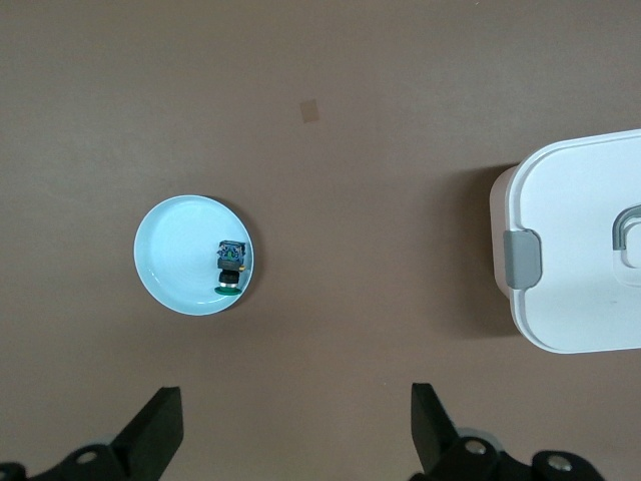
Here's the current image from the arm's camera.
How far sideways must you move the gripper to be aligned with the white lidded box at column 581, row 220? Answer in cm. right 28.2
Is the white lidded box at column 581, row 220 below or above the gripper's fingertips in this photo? above
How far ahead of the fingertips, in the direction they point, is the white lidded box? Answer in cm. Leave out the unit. 24.9
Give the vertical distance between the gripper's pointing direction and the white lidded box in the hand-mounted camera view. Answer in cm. up 6.6
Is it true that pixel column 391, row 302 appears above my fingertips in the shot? yes
